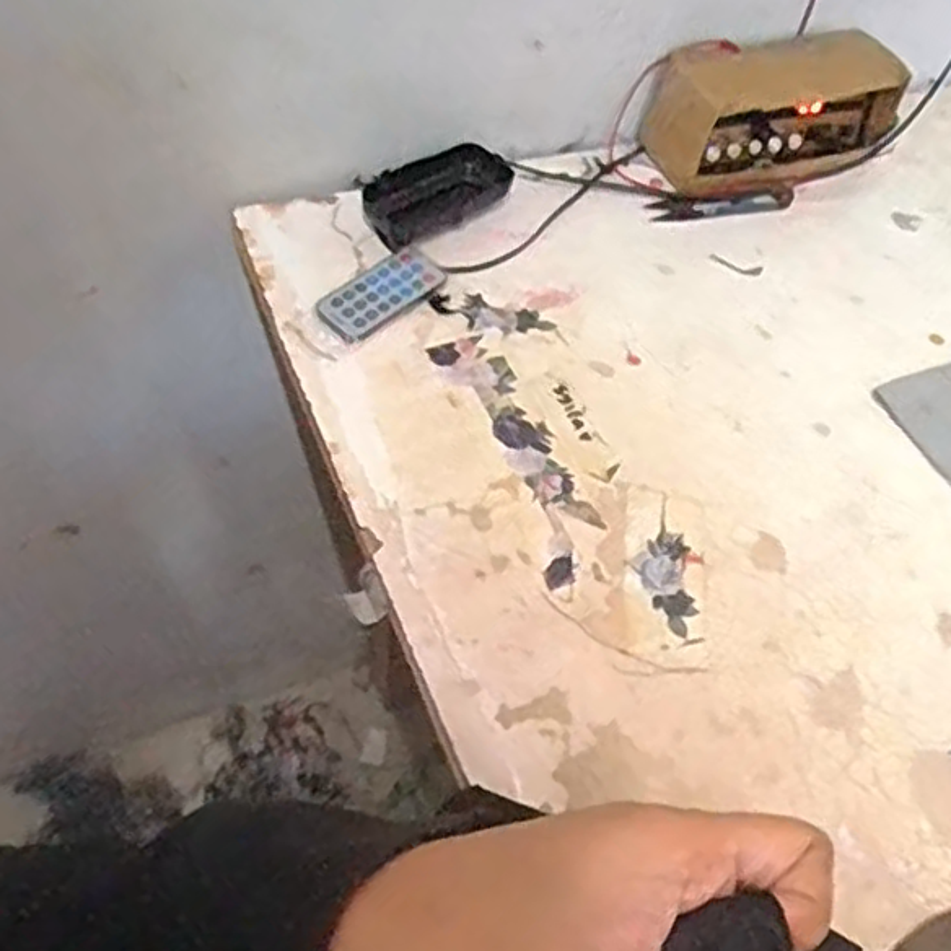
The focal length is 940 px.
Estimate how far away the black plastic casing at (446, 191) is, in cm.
66.1
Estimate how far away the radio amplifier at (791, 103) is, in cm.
71.6
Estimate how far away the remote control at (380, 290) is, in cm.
60.6
